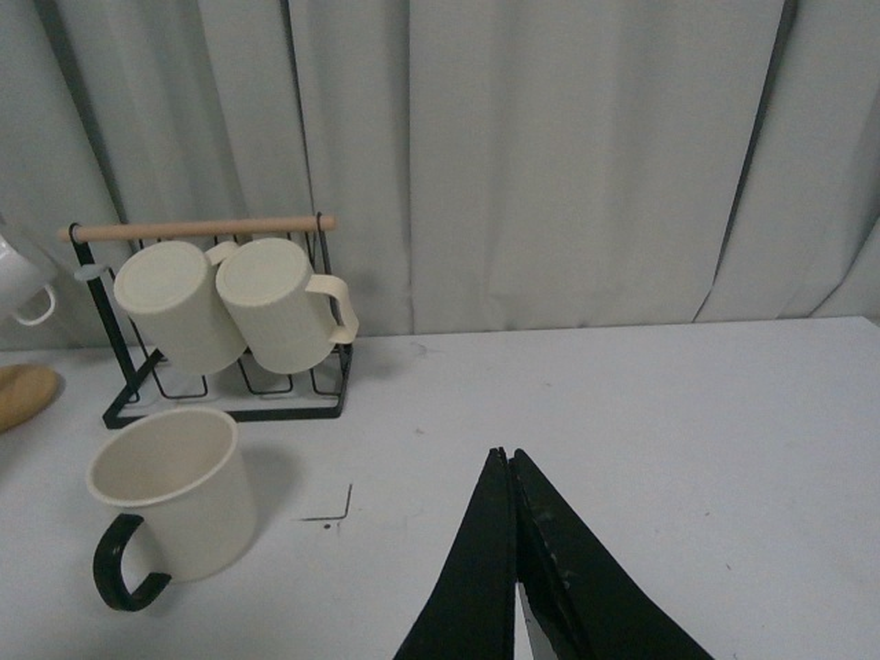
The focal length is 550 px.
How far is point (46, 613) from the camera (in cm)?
35.8
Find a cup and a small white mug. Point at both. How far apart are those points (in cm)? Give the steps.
Cup: pixel (169, 473), depth ≈ 41.0 cm
Small white mug: pixel (162, 288), depth ≈ 42.4 cm
Gap in the image plane ≈ 14.2 cm
Depth gap = 42.4 - 41.0 = 1.4 cm
Total distance = √(gap in the image plane² + depth gap²) = √(14.2² + 1.4²) = 14.3 cm
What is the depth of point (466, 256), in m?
0.58
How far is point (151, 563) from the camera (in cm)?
35.4
